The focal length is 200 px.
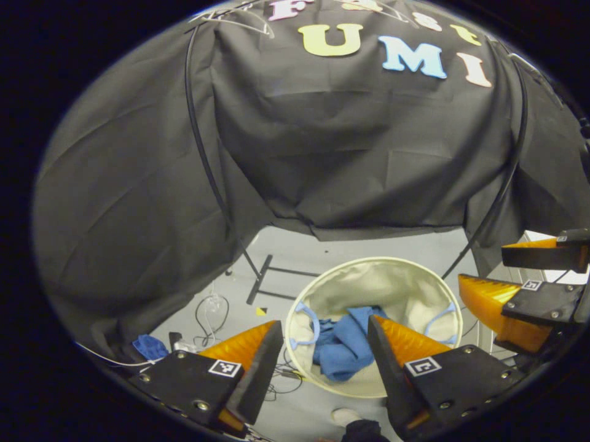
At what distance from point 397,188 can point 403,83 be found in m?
0.603

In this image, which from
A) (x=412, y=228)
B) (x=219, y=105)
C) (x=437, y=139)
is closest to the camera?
(x=437, y=139)

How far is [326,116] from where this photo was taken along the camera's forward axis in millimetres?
749

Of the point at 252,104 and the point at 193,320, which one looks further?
the point at 193,320

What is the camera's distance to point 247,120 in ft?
2.692

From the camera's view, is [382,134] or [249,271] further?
[249,271]

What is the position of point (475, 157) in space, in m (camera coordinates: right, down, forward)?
(0.893, -0.384, 0.625)

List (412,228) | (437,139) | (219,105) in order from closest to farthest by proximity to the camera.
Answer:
(437,139) < (219,105) < (412,228)

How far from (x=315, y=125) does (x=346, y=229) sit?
2.161 feet

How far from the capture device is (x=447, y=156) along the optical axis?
0.685m

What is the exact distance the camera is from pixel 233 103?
777 mm

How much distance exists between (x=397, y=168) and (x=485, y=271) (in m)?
0.945

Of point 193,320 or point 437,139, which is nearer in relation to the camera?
point 437,139

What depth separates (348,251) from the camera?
3.341ft

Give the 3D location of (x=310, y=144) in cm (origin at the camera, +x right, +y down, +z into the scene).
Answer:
(5.9, -40.1, 84.2)

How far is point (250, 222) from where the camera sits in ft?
3.738

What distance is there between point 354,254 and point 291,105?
90.1 cm

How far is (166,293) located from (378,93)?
1593mm

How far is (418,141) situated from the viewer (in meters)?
0.704

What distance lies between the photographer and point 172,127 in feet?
2.282

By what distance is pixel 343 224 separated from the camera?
1.076 meters

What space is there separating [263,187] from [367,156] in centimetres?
57.2

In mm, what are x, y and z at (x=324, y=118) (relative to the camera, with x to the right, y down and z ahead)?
(115, -516, 755)
